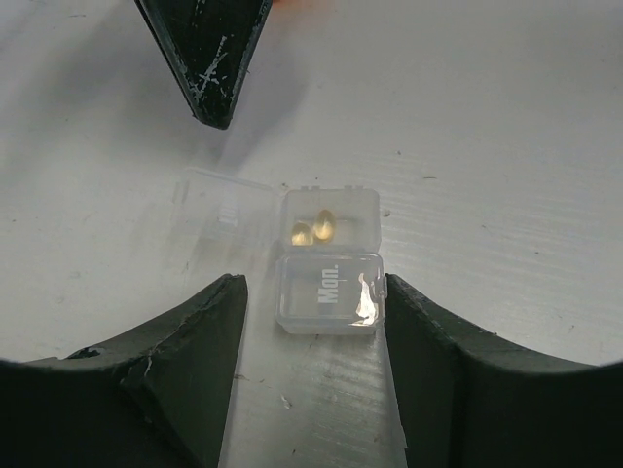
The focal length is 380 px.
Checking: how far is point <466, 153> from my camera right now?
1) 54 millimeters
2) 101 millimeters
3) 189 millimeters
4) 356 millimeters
3

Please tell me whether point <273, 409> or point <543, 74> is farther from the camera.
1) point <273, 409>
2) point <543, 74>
2

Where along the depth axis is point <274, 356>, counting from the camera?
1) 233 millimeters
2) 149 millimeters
2

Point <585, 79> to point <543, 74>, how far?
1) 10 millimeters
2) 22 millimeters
2

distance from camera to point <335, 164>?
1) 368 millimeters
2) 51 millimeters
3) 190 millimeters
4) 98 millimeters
3

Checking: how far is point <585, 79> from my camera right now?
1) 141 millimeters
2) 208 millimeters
2

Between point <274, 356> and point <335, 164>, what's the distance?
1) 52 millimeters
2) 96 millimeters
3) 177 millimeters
2

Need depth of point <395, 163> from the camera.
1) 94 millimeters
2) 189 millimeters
2

